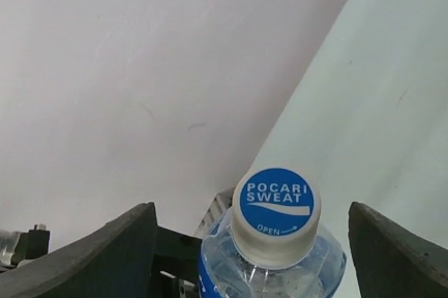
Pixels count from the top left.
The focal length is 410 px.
Test: the blue label seen at (x=276, y=199) width greater than 2.2 in? Yes or no? no
In this picture, how far from the camera is the blue label seen at (x=276, y=199)? Roughly is fine. ~6 in
